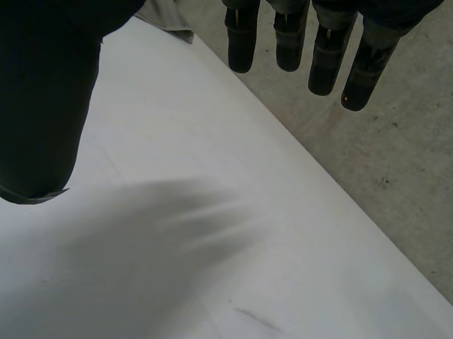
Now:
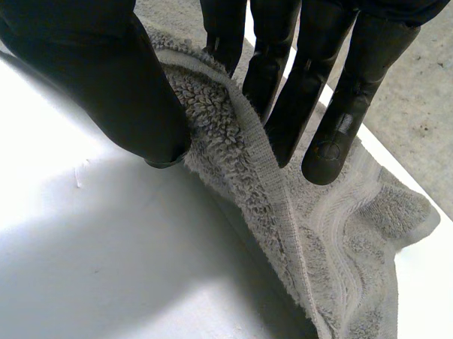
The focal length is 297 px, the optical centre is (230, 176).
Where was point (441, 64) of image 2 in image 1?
[395, 124]
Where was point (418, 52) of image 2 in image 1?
[375, 112]
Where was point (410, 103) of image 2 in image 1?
[371, 158]
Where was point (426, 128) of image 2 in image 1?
[387, 181]
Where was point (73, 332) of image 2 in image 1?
out of view
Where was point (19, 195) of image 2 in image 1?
out of view
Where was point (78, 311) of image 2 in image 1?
out of view
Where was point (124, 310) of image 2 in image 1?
out of view
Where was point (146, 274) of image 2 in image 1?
out of view
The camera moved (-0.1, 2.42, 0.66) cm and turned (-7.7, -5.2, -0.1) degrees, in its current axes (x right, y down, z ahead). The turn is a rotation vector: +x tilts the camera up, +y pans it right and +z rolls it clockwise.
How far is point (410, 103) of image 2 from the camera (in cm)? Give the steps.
Same point in image 1: (371, 158)
Lens distortion: small
Without the rotation = (371, 158) rotated by (7.7, 5.2, 0.1) degrees = (409, 116)
Shift in y = 116 − 103 = 13 px
Pixels from centre = 116 − 176 = -60 px
Depth = (focal length × move down − pixels from centre × move ahead) / shift = (297 × 2.42 − (-60) × 0.66) / 13 = (718.74 − (-39.6)) / 13 = 758.34 / 13 = 58.3 cm
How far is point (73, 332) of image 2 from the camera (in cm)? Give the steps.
Same point in image 1: out of view, so can't triangulate
Estimated depth ≈ 10.9 cm
